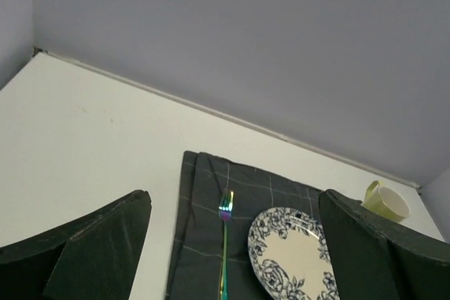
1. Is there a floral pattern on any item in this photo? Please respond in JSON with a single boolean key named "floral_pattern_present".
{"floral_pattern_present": true}
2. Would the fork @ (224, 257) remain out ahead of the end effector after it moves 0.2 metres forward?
no
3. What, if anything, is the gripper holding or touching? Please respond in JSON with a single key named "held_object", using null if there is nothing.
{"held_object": null}
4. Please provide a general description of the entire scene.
The photo shows a white surface set against plain grey walls, with a dark cloth laid upon it. A shiny, iridescent fork and a white plate with a dark floral pattern rest on the cloth, and a pale yellow mug lies on its side towards the right. Two dark gripper fingers extend into the view from the left and right edges.
